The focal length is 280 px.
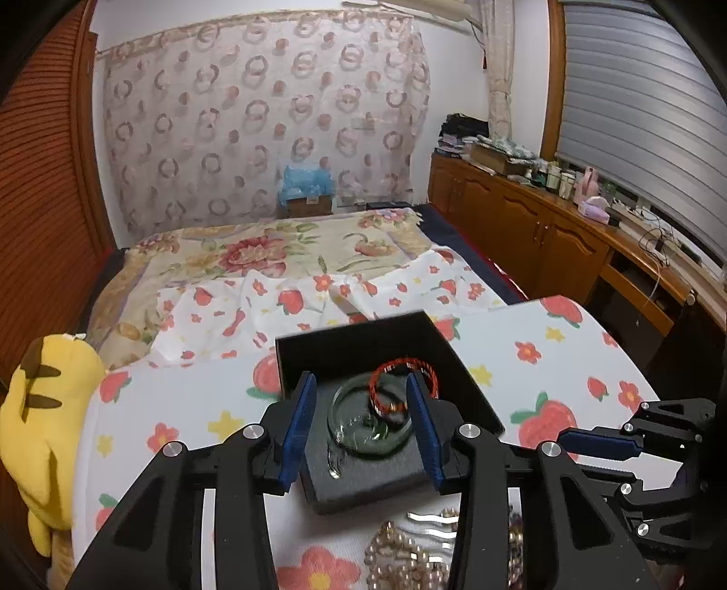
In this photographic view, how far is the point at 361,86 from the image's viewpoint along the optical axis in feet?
4.761

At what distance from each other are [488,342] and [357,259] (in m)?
0.745

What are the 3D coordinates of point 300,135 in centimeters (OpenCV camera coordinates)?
(-42.7, -116.9, 158.8)

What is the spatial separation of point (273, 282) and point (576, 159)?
187.4cm

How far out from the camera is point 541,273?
4.100ft

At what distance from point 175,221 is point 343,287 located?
1.693 m

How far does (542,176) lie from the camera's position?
1350 mm

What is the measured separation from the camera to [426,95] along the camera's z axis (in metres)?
1.570

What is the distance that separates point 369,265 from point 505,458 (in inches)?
35.82

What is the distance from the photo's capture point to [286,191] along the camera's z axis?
1.729 meters

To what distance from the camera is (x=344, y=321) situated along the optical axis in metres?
0.673

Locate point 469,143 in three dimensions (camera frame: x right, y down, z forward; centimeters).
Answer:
(72.6, -113.9, 157.8)

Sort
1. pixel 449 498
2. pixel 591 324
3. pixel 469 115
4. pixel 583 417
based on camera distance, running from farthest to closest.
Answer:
pixel 469 115 → pixel 591 324 → pixel 583 417 → pixel 449 498

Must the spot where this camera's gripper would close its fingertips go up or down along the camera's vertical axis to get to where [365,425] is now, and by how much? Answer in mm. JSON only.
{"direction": "down", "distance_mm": 58}

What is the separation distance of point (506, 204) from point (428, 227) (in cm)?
59.0

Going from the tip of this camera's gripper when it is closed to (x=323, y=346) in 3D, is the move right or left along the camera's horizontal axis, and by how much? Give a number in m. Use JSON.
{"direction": "left", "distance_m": 0.032}

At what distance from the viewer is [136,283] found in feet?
2.379

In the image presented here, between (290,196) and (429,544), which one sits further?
(290,196)

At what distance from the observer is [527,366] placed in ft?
0.868

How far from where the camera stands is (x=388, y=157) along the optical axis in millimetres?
1815

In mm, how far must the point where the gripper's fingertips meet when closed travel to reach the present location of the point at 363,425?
97

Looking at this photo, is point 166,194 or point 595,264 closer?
point 595,264

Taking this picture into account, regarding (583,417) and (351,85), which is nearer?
(583,417)

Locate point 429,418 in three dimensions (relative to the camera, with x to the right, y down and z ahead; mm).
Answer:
(22, 36, 86)

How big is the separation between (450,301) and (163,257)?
1048 millimetres

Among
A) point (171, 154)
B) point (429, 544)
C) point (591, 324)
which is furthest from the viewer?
point (171, 154)

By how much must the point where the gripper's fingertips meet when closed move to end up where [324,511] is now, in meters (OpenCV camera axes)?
(-0.025, 0.095, 0.013)
